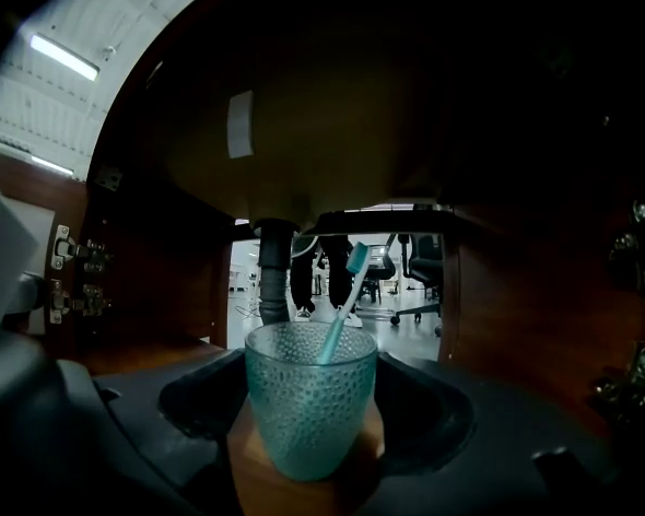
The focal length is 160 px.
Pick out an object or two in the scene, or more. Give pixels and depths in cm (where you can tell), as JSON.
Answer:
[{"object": "teal dimpled cup", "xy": [309, 410]}, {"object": "wooden cabinet floor", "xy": [290, 504]}, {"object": "drain pipe", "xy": [274, 272], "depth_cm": 17.5}, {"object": "teal toothbrush", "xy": [336, 331]}]

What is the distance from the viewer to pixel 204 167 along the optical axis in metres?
0.152

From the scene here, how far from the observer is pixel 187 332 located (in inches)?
11.60

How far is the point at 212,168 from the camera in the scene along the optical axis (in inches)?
5.99

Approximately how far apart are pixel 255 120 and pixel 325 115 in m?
0.057

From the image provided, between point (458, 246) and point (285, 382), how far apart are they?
1.102 ft

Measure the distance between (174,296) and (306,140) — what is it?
38.9 cm

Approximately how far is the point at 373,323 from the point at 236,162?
4.177ft

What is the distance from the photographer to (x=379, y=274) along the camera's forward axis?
1.404 meters

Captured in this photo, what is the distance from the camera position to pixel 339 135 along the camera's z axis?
123mm

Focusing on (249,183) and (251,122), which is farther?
(249,183)

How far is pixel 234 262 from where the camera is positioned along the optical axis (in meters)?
4.150

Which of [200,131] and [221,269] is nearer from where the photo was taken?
[200,131]

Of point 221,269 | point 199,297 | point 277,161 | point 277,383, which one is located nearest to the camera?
point 277,383

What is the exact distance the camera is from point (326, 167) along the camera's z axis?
152 millimetres

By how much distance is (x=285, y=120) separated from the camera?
11.0cm

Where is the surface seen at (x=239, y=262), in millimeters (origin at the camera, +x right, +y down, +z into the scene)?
(-2361, 124, 4395)

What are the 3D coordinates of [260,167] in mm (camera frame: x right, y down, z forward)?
(-58, -88, 143)
